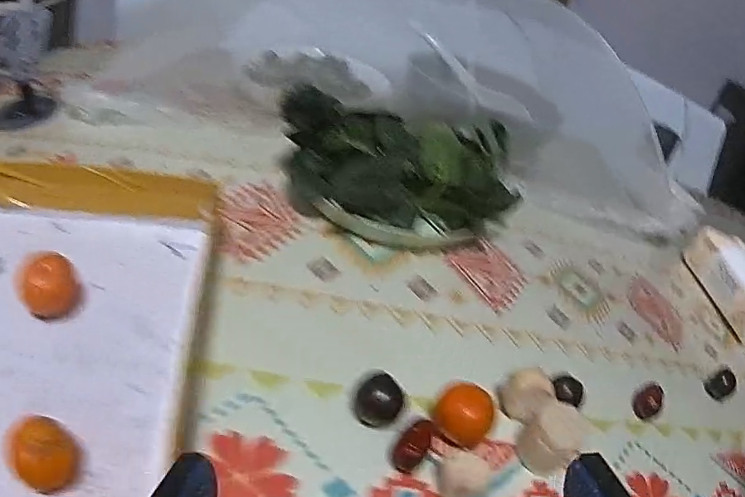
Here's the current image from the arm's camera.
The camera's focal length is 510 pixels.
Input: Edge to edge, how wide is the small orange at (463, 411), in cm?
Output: Around 3.2 cm, I'd say.
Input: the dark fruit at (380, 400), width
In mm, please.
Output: Probably around 27 mm.
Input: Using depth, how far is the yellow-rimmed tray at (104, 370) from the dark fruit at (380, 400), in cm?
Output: roughly 14.9 cm
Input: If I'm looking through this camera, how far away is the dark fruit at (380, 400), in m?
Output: It's roughly 0.261 m from the lens.
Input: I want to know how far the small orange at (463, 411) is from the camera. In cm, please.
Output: Close to 26.2 cm.
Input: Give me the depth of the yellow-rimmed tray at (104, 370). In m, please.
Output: It's about 0.240 m away.
